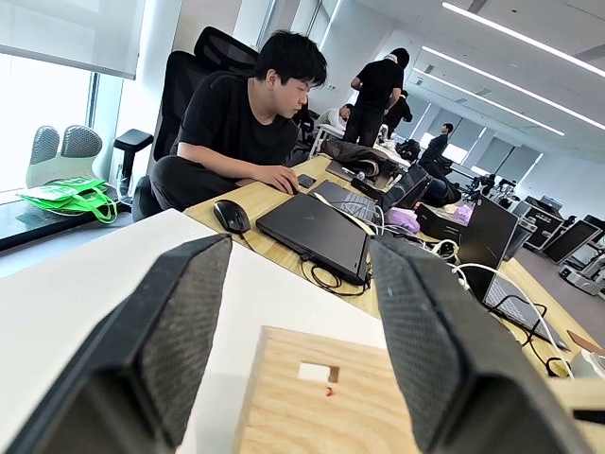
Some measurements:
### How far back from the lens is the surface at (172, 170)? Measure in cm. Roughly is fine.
Roughly 83cm.

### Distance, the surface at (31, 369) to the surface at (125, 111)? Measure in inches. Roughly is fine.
Roughly 60in.

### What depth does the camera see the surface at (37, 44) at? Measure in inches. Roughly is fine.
Roughly 40in.

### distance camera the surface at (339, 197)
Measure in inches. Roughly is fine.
Roughly 44in.

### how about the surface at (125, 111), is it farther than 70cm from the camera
Yes.

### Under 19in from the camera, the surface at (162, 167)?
No.

